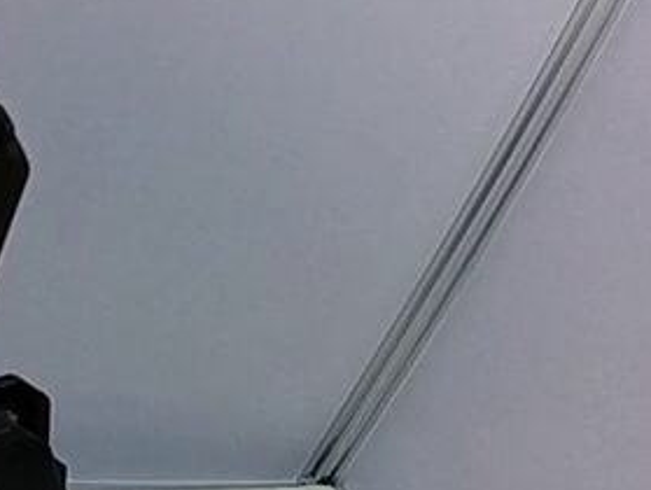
Who's closer to the camera, the surface at <451, 395> or the surface at <164, 201>?
Answer: the surface at <164, 201>
I'd like the distance from the camera to the surface at <50, 309>.
Answer: 61.3 cm
Find the depth of the surface at <131, 327>.
Answer: 67.1 cm
How long would a straight line from the surface at <50, 309> to the surface at <164, 201> be?
Answer: 12.7 cm
Seen from the camera, which is farther off, the surface at <204, 47> or the surface at <416, 416>?
Answer: the surface at <416, 416>
Has the surface at <519, 444> got more than 50 cm of space between it and the camera? Return a boolean.
Answer: true
